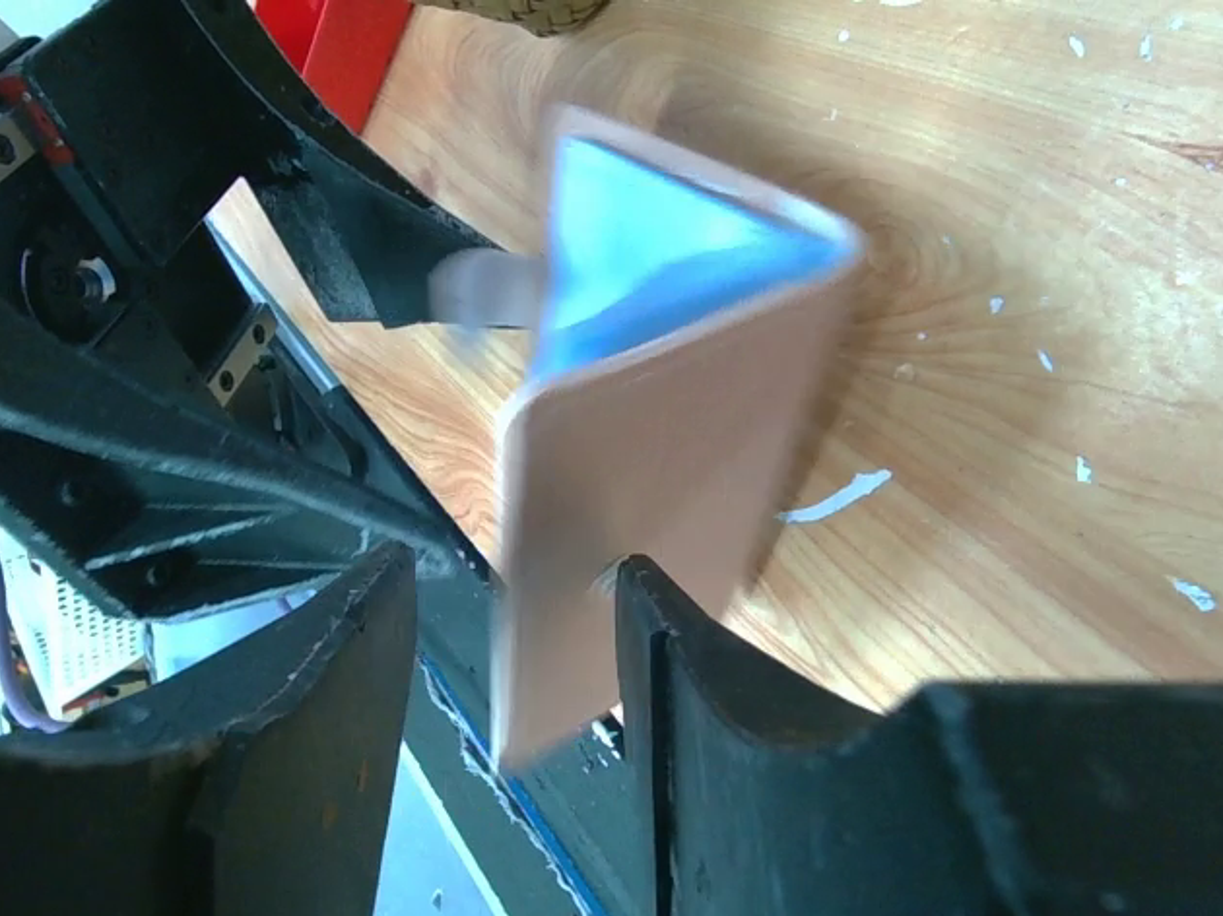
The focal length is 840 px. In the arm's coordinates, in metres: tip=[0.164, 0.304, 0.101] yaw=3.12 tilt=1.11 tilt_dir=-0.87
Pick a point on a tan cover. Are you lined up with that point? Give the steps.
Tan cover: pixel (649, 441)
Where the gripper would land if lowered straight down: (702, 524)
Offset right in the image ~ 0.016 m, after correcting for the viewing angle (in raw pixels, the point is left of the landing spot)
Offset up in the image ~ 0.022 m
Image right, in the arm's axes = (cos(yaw), sin(yaw)) = (cos(3.12), sin(3.12)) = (-1.000, 0.022)
Image up, in the arm's axes = (-sin(yaw), cos(yaw)) = (-0.022, -1.000)
Move = offset right * image right + offset up * image up = 0.016 * (-1.000, 0.022) + 0.022 * (-0.022, -1.000) = (-0.016, -0.022) m
Goal = tip + move = (0.164, 0.304) + (-0.016, -0.022) = (0.148, 0.282) m
Distance to move = sqrt((-0.016)**2 + (-0.022)**2) = 0.027 m
Lined up (within 0.02 m)? 0.027 >= 0.02, so no
